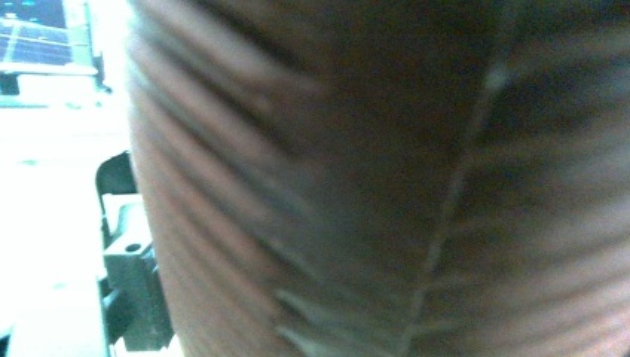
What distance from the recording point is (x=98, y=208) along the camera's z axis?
99.4 centimetres

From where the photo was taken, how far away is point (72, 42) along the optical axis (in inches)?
60.20

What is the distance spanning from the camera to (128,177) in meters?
0.952

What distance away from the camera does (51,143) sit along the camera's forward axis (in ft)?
4.155

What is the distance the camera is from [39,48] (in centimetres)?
151.4

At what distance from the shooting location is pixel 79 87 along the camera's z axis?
5.112 ft
